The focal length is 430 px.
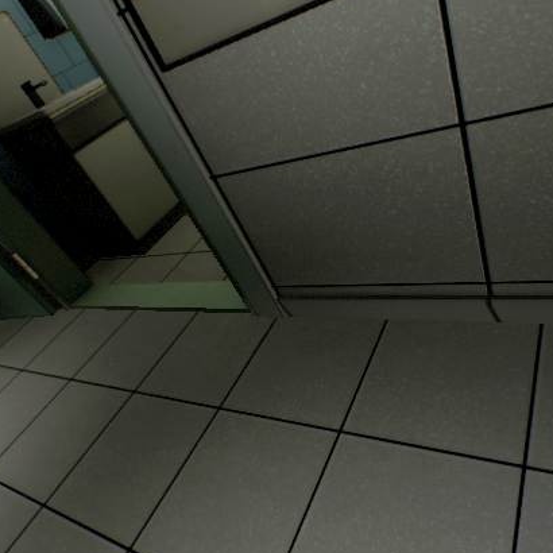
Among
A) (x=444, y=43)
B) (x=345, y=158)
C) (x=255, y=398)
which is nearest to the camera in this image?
(x=444, y=43)

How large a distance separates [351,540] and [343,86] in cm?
111

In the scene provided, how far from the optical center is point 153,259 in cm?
294

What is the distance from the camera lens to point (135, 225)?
9.81ft

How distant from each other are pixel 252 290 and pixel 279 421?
588 millimetres

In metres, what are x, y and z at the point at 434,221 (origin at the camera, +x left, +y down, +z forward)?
(-0.45, -0.15, 1.21)

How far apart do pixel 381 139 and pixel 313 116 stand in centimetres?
19

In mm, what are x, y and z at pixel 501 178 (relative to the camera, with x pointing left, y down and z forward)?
(-555, -239, 1041)

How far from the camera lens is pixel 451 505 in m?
0.95

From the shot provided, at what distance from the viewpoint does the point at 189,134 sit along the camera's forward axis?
1434mm

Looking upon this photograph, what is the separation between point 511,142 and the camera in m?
0.98

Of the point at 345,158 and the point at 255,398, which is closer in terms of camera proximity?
the point at 345,158

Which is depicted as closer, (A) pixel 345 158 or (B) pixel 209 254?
(A) pixel 345 158

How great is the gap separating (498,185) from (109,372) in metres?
1.80

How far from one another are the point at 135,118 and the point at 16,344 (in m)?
1.99

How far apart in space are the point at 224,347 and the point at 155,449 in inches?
19.1

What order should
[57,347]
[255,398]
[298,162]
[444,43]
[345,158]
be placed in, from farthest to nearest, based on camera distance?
[57,347] > [255,398] > [298,162] > [345,158] > [444,43]

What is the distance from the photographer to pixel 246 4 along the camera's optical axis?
1037 mm

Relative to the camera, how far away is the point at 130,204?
9.74 feet

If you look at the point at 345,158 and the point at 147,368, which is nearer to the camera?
the point at 345,158

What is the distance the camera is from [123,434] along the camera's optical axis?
5.48 feet

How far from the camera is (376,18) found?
3.15 feet

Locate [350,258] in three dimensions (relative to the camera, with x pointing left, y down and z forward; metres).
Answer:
(-0.25, -0.06, 1.46)
